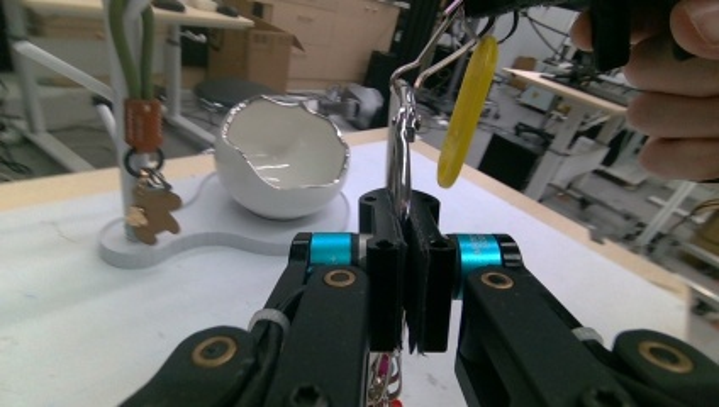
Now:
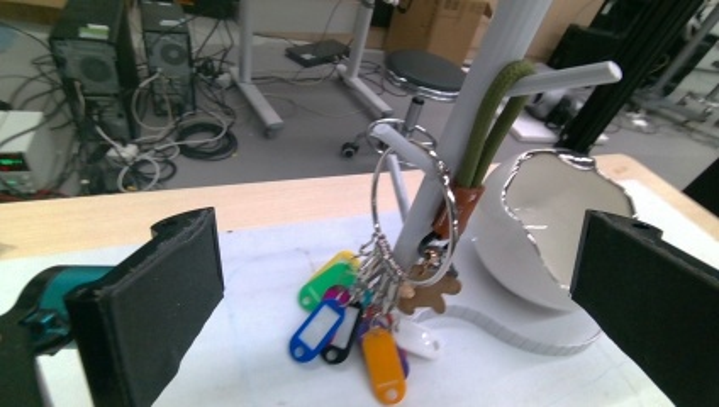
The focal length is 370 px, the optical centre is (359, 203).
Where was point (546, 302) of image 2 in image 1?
[286, 212]
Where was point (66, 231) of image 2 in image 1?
out of view
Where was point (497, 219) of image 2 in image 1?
[222, 152]
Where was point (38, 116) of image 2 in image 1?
out of view
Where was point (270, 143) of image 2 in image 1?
hidden
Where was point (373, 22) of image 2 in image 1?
[186, 62]
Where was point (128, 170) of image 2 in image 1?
out of view
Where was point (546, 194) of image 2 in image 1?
[281, 138]
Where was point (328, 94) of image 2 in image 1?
hidden
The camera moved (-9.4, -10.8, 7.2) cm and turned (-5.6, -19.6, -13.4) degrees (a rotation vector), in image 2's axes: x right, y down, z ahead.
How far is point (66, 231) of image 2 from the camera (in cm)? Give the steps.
Match in image 1: out of view, so can't triangulate
Depth ≈ 29.8 cm
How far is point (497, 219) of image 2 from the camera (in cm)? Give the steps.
Match in image 1: (222, 152)
Lens distortion: small
Corrected for the turn = (222, 152) rotated by (5.6, 19.6, 13.4) degrees = (371, 104)
Disparity in x = 371 − 497 = -126 px
Pixels from centre = 371 − 359 = 12 px
Depth = (focal length × move right − pixels from centre × move ahead) ÷ disparity = (370 × (-9.4) − 12 × 7.2) ÷ (-126) = (-3478 − 86.4) ÷ (-126) = -3564.4 ÷ (-126) = 28.3 cm
